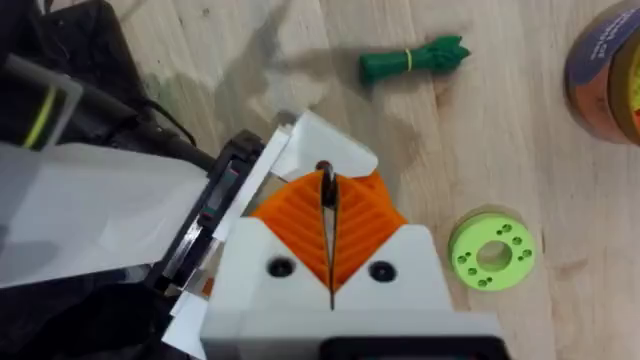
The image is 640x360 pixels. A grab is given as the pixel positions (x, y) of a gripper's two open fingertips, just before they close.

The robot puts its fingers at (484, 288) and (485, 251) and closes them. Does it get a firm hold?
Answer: Yes

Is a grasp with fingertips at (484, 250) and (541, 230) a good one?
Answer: Yes

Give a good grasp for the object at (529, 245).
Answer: [[448, 230], [531, 229]]

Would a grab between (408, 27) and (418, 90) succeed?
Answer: Yes

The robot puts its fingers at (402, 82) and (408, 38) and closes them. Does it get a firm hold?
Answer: Yes

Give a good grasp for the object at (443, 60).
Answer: [[408, 37], [412, 81]]

